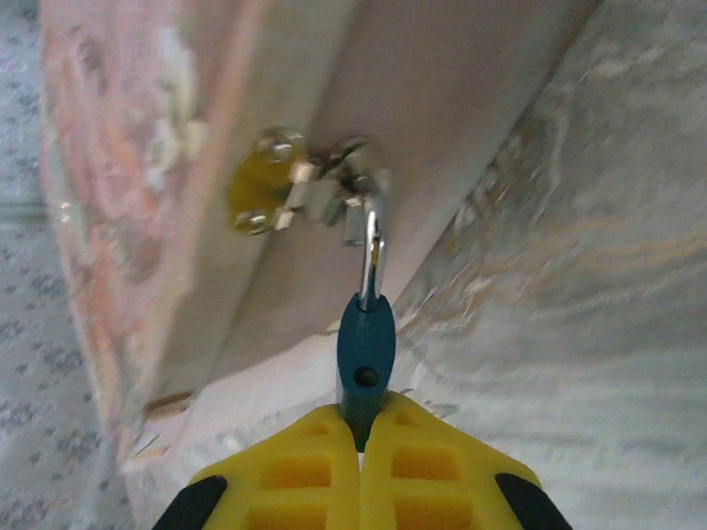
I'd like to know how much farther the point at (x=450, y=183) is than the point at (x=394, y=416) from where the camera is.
About 4.1 cm
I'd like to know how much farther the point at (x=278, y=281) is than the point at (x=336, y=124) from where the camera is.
About 2.0 cm
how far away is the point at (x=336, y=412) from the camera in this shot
About 8.7 cm
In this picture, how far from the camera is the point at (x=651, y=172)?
About 9.9 cm
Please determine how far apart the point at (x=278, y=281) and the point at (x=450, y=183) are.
About 5.8 cm
